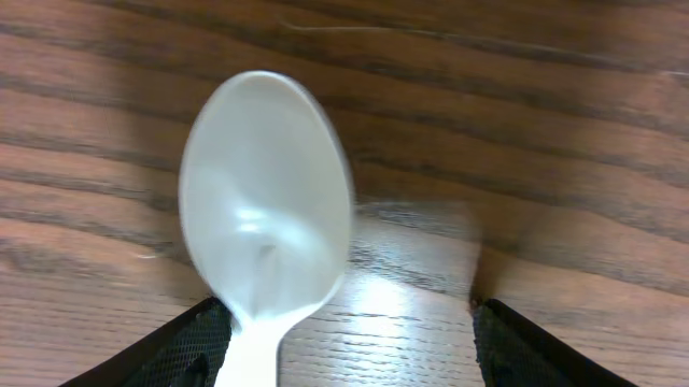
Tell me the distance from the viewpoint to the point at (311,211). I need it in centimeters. 8.2 centimeters, roughly.
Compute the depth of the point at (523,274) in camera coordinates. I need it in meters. Its depth is about 0.093 meters.
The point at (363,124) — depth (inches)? I'd estimate 3.0 inches.
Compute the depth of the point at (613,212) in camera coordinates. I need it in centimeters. Close to 8.6 centimeters.
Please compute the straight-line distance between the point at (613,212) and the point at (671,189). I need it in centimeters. ~1.4 centimeters
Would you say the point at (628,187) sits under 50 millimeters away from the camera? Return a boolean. false
